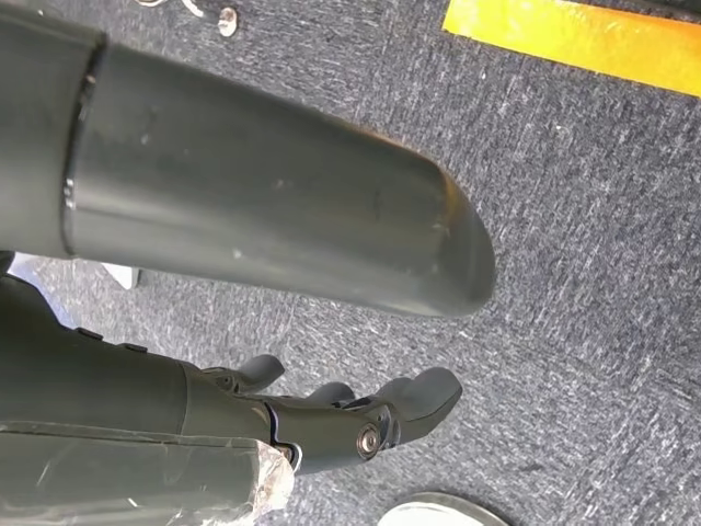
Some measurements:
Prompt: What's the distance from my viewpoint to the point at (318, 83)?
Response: Estimated at 74.0 centimeters.

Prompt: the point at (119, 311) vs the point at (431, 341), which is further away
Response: The point at (119, 311), it's more distant.

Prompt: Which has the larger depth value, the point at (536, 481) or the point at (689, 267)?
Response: The point at (536, 481) is further away.

